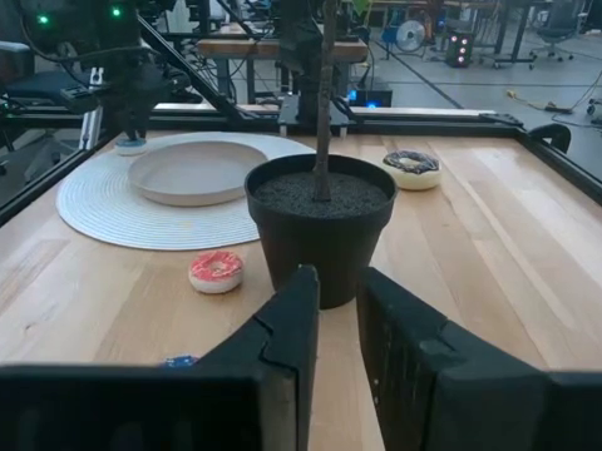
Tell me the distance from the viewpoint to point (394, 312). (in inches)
3 in
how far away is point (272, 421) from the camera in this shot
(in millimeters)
43 mm
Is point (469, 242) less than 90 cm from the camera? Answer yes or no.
Yes
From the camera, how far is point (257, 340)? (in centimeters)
7 cm
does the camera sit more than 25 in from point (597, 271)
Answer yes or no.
No
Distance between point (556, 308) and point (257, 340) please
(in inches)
14 in
